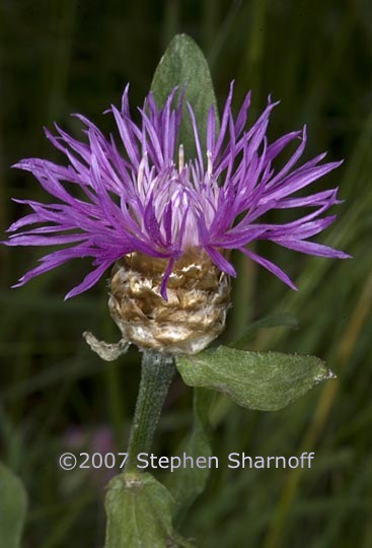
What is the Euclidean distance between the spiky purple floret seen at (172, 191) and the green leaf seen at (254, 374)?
Just about 2.3 centimeters.
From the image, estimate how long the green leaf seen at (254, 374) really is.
I'd guess 1.7 centimeters.
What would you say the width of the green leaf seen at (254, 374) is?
0.6 centimeters wide.
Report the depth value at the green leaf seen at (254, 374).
16.0 centimeters.
